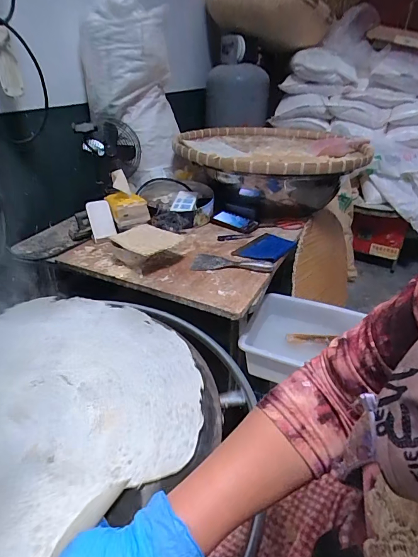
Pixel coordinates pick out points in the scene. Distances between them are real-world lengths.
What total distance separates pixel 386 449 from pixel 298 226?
108.1 cm

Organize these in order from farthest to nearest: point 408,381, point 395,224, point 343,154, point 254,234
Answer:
point 395,224 → point 343,154 → point 254,234 → point 408,381

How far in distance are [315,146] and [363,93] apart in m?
0.811

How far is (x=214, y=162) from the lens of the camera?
110.7cm

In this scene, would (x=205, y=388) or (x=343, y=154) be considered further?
(x=343, y=154)

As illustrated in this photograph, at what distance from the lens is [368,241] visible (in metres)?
2.019

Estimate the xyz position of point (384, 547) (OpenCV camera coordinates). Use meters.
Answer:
(0.110, 0.168, 0.226)

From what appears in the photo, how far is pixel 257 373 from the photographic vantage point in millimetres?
960

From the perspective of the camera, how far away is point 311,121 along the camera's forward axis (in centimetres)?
200.4

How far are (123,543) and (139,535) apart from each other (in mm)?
17

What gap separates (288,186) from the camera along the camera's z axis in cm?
122.3

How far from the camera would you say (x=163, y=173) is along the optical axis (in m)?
1.533

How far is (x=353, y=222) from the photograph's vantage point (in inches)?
77.36

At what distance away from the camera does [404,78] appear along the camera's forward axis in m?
1.756

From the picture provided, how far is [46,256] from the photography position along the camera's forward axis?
1.112 metres

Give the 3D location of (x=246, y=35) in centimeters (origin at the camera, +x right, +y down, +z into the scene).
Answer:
(17.6, -114.1, 170.0)

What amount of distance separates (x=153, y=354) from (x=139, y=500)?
0.826 feet

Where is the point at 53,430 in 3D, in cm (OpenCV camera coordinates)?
(-22.5, 22.0, 52.2)

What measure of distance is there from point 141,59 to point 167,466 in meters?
1.386

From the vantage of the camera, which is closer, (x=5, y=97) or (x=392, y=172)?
(x=5, y=97)

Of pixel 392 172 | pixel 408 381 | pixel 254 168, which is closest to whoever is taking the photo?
pixel 408 381

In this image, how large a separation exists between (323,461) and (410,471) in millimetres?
148

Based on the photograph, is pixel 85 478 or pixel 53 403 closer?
pixel 85 478
